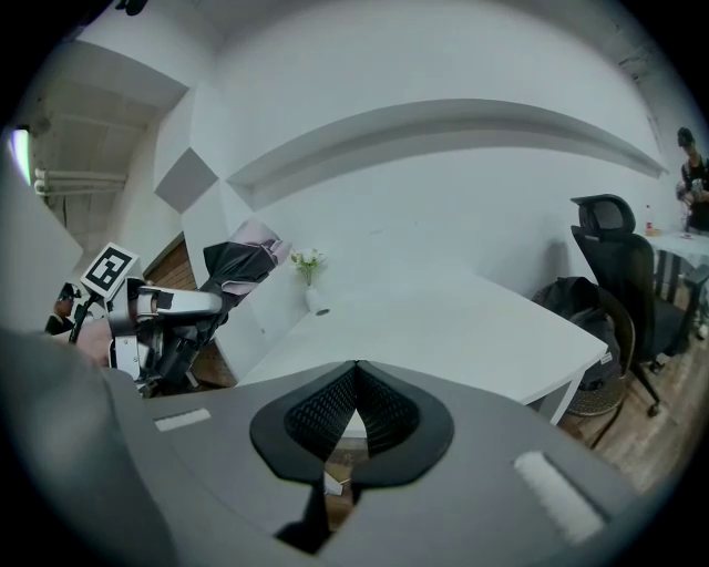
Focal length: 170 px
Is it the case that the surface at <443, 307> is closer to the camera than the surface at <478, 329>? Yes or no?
No
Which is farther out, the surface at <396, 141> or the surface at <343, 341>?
The surface at <396, 141>
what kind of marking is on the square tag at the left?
it has a blocky black and white pattern, like a printed fiducial marker.
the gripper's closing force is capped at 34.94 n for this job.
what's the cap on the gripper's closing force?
34.94 n
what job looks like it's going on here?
someone seems to be using hand-held grippers near a white table, with the other one holding a black and pinkish fabric item, though the exact goal isn't clear.
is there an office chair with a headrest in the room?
yes, there's a black one over on the right side.
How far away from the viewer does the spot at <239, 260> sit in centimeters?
22.2 cm
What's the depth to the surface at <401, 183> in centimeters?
63.5 cm
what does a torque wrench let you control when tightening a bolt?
how much torque you apply
